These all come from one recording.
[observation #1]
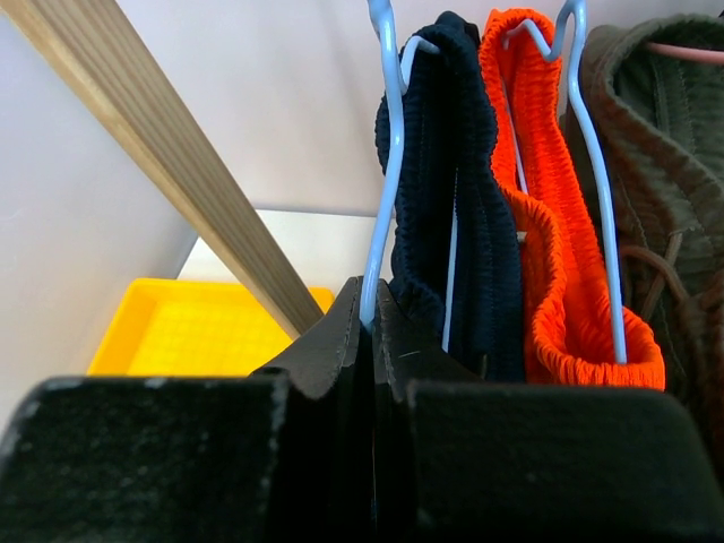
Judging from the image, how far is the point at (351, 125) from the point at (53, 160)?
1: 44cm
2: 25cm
1: 44cm
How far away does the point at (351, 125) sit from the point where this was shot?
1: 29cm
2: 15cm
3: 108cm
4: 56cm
4: 56cm
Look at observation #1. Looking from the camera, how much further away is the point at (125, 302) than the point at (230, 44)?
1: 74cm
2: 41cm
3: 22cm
3: 22cm
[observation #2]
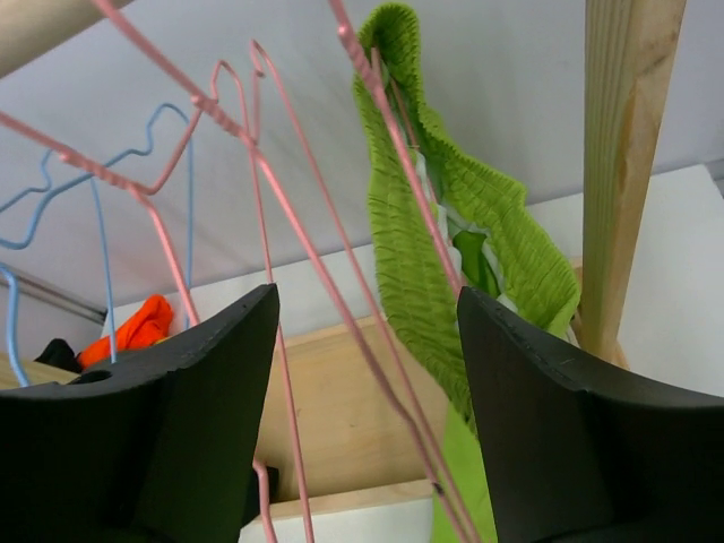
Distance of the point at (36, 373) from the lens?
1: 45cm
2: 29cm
1: 45cm
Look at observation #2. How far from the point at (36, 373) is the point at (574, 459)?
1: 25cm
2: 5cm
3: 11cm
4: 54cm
4: 54cm
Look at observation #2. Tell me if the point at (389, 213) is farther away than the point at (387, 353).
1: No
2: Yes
1: No
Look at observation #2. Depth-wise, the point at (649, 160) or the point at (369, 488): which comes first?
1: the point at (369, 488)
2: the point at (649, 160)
2: the point at (649, 160)
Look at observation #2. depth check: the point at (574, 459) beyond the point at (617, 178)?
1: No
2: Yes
1: No
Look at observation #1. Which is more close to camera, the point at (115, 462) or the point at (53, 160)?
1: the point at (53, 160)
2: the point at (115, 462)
2: the point at (115, 462)
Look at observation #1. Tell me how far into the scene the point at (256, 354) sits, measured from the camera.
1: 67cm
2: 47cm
1: 67cm
